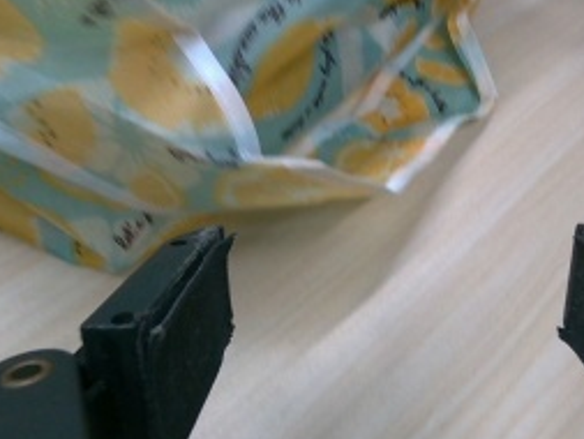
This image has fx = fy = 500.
(1) Looking at this photo, what's the depth of the spot at pixel 580,322? Answer in mm. Return JSON.
Solution: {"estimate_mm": 89}
(2) Which is closer to the camera if you compare the spot at pixel 215,172 and the spot at pixel 1,356? Return JSON.
Solution: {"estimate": "spot at pixel 215,172"}
(3) What's the range from the camera to the spot at pixel 72,190? Answer in mm. Return JSON.
Solution: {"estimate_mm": 168}
(4) Any idea how far the spot at pixel 495,216 is from the spot at pixel 1,356? Answer in mm. Return JSON.
Solution: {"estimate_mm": 185}
(5) Say the depth of the spot at pixel 495,216. Answer in mm. Return JSON.
Solution: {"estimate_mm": 204}
(6) Work out how far the spot at pixel 245,393 is from the camera's viewpoint. Answer in mm. Return JSON.
Solution: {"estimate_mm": 160}
